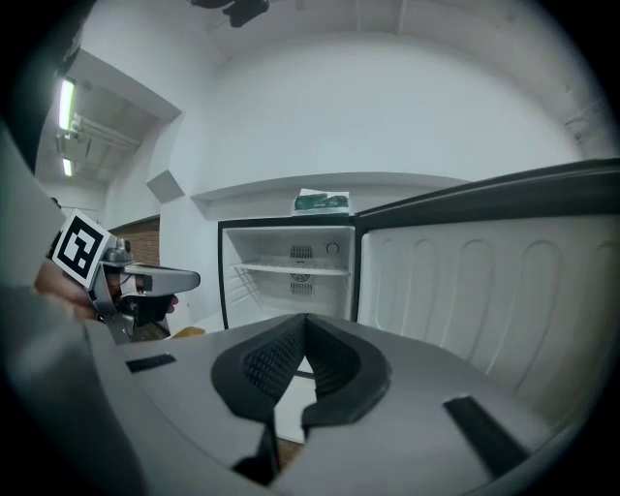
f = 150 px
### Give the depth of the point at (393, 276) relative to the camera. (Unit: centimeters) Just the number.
19.1

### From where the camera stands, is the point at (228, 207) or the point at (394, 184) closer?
point at (394, 184)

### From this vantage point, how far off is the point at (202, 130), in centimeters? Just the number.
76.1

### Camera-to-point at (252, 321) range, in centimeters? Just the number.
52.8

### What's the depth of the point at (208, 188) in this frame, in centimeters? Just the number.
74.3

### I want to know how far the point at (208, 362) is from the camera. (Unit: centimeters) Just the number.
4.2

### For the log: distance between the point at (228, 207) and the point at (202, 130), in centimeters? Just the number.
65.1

